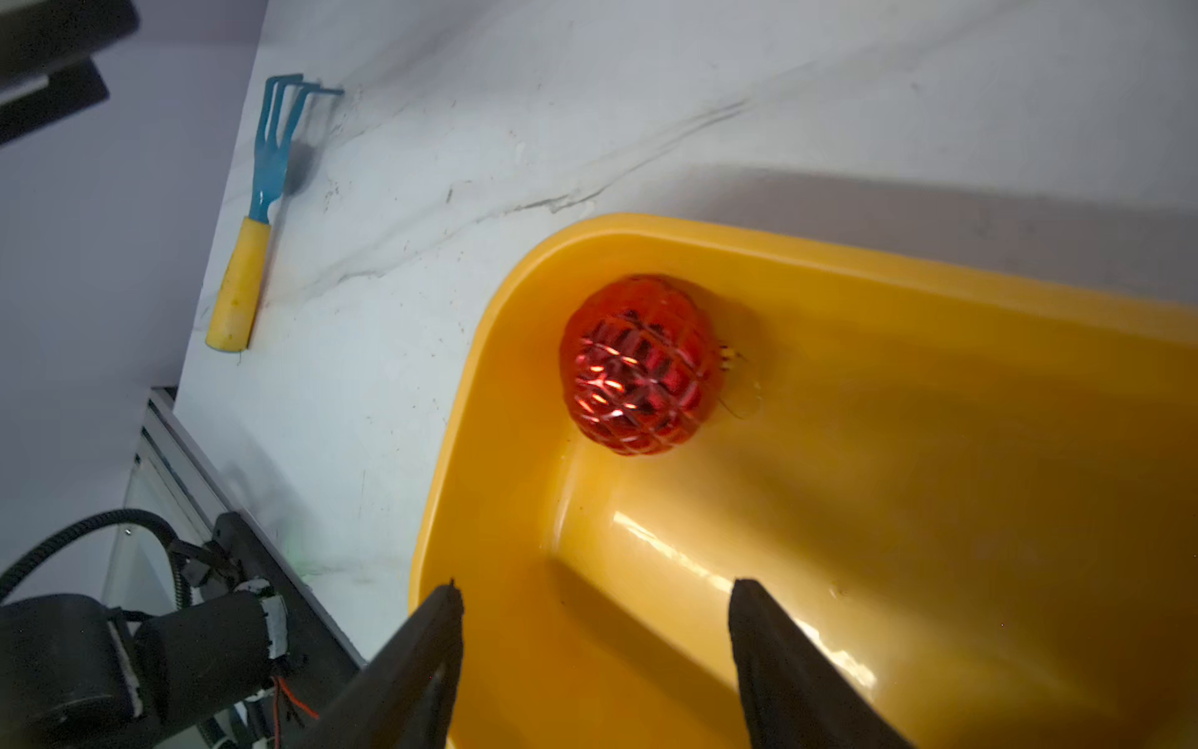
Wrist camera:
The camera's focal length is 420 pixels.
Where in the image can you see the yellow tray?
(x=491, y=325)
Find the glittery red ornament and give the pixel.
(x=643, y=364)
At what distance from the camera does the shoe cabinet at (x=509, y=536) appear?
The camera can't see the shoe cabinet from here.
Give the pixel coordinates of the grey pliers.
I don't see any grey pliers in this image.
